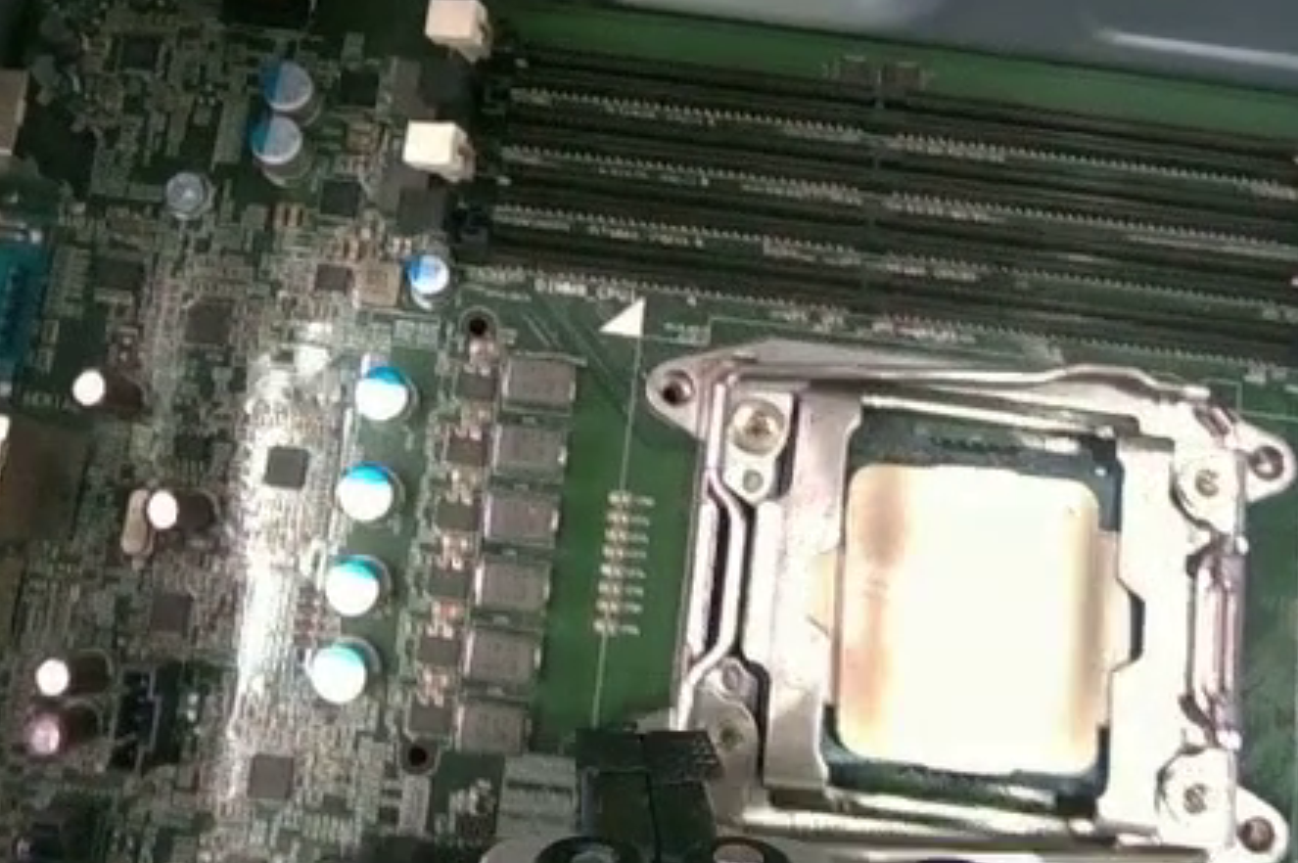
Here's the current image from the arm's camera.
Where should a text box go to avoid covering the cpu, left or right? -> left
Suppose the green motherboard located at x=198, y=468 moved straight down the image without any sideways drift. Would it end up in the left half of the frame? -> yes
